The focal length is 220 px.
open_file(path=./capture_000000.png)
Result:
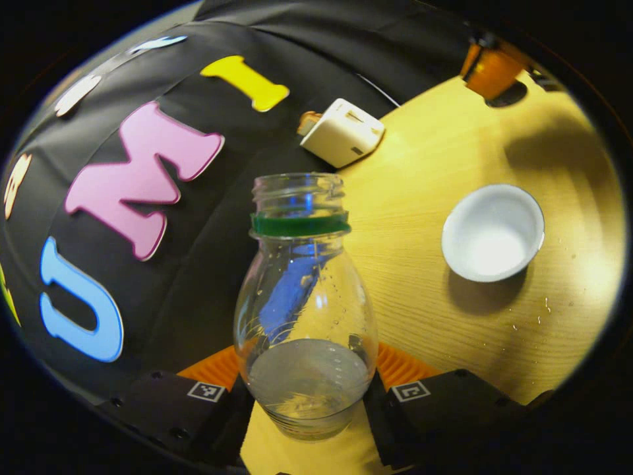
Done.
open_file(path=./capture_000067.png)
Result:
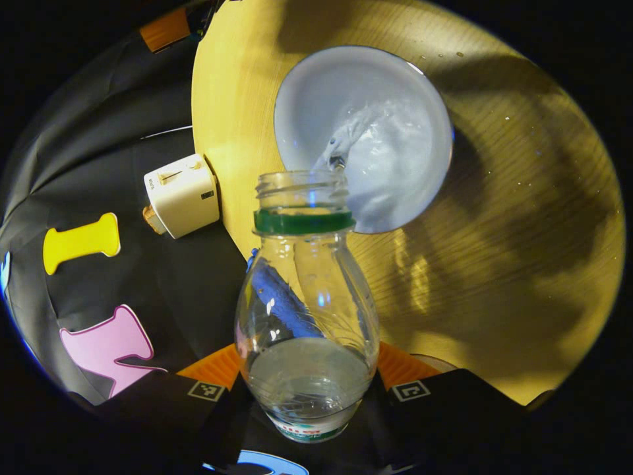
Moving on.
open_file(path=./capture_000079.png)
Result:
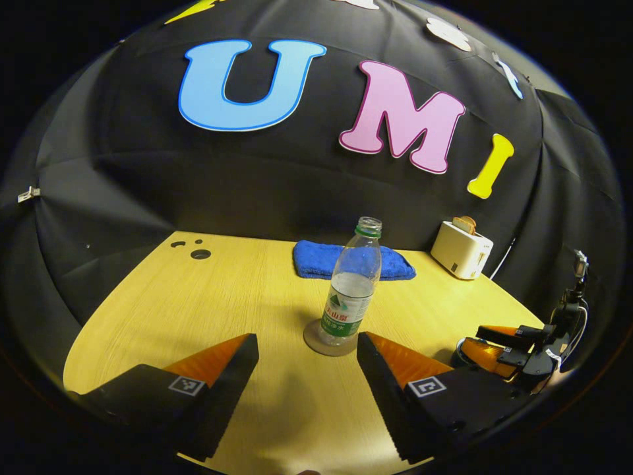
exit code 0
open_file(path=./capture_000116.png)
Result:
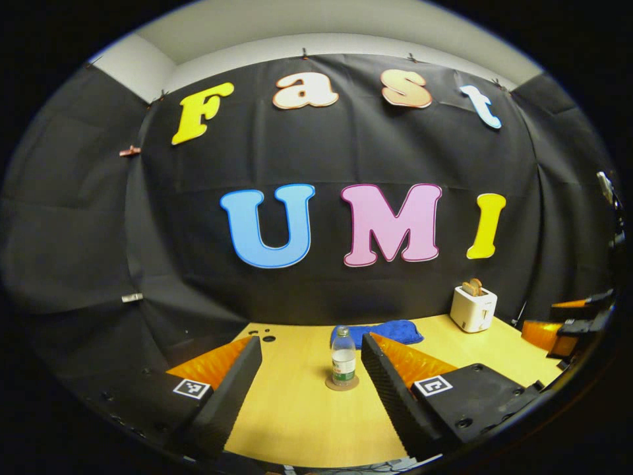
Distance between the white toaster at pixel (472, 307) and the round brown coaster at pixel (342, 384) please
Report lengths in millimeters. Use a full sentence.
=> Going straight from the white toaster at pixel (472, 307) to the round brown coaster at pixel (342, 384) covers 562 mm.
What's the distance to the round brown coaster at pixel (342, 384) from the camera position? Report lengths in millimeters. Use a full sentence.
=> The distance between the lens and the round brown coaster at pixel (342, 384) is 427 mm.
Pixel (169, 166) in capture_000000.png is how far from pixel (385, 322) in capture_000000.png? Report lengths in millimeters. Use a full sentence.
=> The distance separating pixel (385, 322) in capture_000000.png and pixel (169, 166) in capture_000000.png is roughly 534 mm.
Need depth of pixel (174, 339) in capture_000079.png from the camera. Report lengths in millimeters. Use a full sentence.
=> Relative to the camera, pixel (174, 339) in capture_000079.png sits at a depth of 233 mm.
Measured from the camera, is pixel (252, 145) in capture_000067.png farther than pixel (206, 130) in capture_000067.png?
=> nope
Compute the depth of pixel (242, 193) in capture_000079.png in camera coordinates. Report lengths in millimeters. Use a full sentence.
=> Pixel (242, 193) in capture_000079.png lies at roughly 502 mm from the camera.
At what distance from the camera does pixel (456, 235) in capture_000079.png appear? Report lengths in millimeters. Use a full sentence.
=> Along the camera's viewing axis, pixel (456, 235) in capture_000079.png is 611 mm out.
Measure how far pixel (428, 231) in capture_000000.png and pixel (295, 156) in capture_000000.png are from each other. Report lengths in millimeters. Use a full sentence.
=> The segment joining pixel (428, 231) in capture_000000.png and pixel (295, 156) in capture_000000.png has a length of 464 mm.
